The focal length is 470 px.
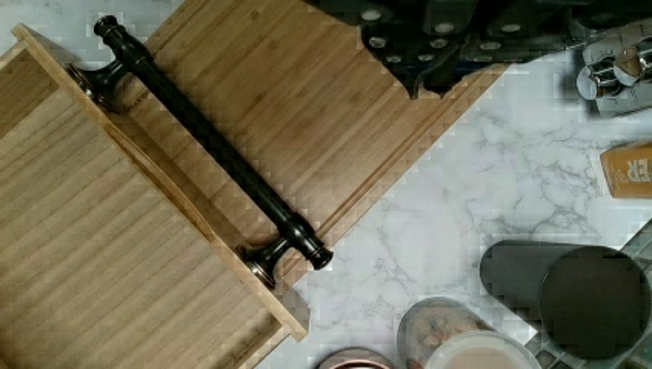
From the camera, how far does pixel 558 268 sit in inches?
14.44

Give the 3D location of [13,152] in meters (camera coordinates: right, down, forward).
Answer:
(-0.340, -0.028, 0.505)

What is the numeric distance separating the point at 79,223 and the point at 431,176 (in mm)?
382

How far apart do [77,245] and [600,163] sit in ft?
1.904

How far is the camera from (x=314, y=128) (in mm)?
517

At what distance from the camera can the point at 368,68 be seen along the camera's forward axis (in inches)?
20.46

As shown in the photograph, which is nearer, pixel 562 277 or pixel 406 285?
pixel 562 277

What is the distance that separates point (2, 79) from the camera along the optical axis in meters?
0.435

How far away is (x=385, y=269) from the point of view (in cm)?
52.9

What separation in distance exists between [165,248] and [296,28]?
276 millimetres

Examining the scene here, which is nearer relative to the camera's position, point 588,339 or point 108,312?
point 588,339

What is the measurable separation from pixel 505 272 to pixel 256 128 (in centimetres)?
29.2

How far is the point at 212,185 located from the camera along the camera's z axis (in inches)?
20.16

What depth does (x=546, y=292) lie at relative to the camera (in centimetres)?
36.6

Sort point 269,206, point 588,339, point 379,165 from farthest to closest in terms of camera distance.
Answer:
point 379,165 → point 269,206 → point 588,339

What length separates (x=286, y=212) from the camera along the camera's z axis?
44.9 centimetres

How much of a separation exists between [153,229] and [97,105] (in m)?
0.145

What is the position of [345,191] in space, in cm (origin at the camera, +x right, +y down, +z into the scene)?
(1.3, 1.3, 51.6)

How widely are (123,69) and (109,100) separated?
37 millimetres

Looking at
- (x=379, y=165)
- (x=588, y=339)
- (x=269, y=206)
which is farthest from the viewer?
(x=379, y=165)

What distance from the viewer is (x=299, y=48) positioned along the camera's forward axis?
0.518 metres

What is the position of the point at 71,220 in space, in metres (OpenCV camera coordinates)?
(-0.276, 0.044, 0.503)

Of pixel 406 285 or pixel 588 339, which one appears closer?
pixel 588 339
